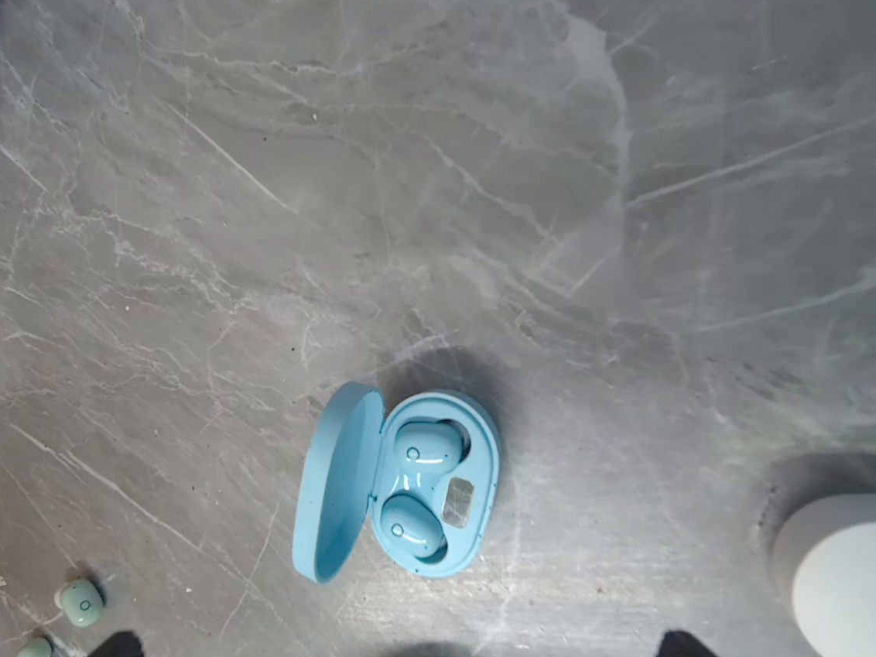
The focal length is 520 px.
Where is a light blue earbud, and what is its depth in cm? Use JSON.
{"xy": [408, 525], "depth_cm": 16.5}
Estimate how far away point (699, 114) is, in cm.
14.3
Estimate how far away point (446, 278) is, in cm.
17.4
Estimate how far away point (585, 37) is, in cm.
15.0
